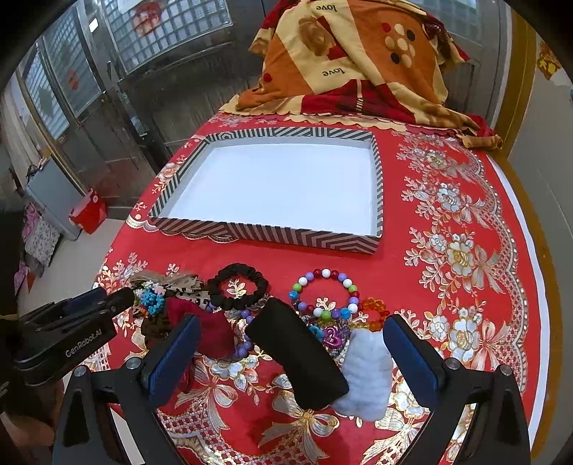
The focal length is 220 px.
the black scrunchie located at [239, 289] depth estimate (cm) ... 24.9
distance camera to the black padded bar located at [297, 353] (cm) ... 16.6
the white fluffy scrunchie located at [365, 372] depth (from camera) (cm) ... 15.5
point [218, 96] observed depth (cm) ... 72.6
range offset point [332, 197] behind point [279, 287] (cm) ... 5.4
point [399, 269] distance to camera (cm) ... 23.5
